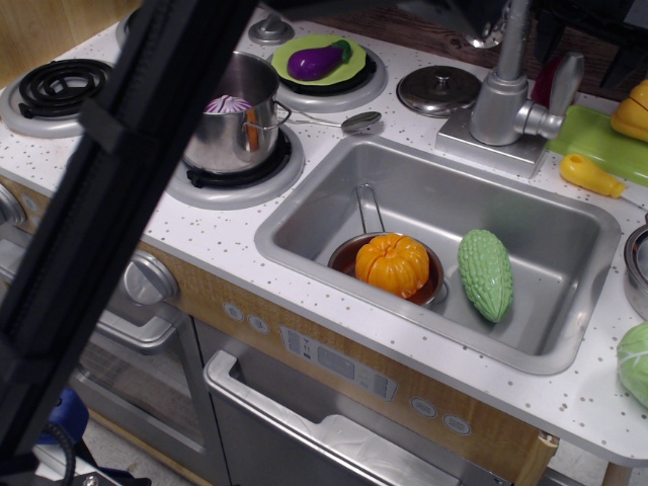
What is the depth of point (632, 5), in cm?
43.7
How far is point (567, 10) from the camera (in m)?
0.46
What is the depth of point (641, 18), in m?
0.43
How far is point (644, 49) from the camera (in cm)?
43.9
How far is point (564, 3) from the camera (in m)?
0.46
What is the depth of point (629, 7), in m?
0.44
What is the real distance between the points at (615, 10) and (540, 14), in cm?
5.3
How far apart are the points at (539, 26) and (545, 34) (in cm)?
0.8
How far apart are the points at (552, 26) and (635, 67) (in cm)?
6.7
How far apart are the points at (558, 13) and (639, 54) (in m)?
0.07
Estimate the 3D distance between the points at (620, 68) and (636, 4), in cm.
4.5
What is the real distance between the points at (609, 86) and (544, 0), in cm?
8.5
